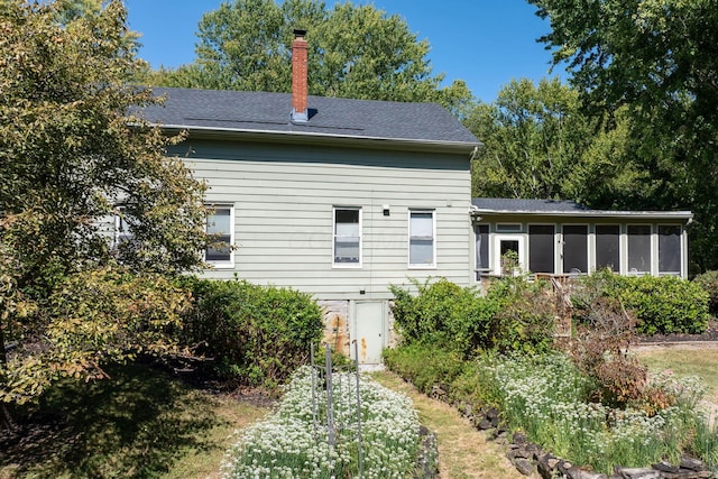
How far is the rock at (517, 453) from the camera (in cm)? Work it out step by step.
Endpoints: (506, 451), (532, 453)
Actual size ≈ 32.5 cm
Size in the image = √((532 − 506)² + (453 − 451)²) = 26 px
Focal length ≈ 450 px
Depth = focal length × actual size ÷ size in the image = 450 × 32.5 ÷ 26 = 562.5 cm
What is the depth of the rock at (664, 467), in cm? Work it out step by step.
Endpoints: (651, 464), (679, 470)
Actual size ≈ 29.8 cm
Size in the image = √((679 − 651)² + (470 − 464)²) = 29 px
Depth = focal length × actual size ÷ size in the image = 450 × 29.8 ÷ 29 = 462.4 cm
